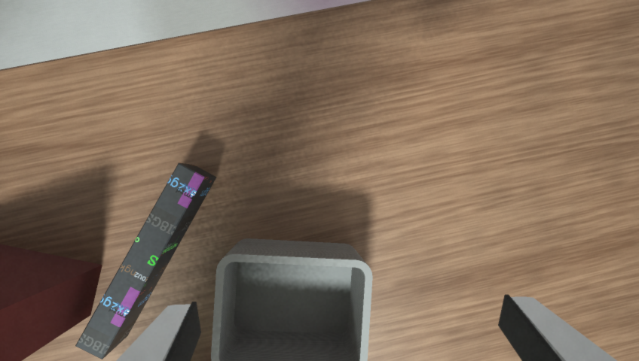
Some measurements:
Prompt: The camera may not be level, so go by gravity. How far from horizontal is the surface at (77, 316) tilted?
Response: 90 degrees

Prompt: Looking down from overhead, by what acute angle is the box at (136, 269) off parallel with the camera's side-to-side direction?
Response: 61 degrees

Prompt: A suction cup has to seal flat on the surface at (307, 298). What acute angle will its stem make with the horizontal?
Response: 90 degrees

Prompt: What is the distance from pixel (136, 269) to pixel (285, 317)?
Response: 12 cm

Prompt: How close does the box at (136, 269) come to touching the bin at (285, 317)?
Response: 4 cm

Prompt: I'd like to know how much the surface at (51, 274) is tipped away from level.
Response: 90 degrees

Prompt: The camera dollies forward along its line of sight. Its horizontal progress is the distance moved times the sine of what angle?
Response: 3 degrees

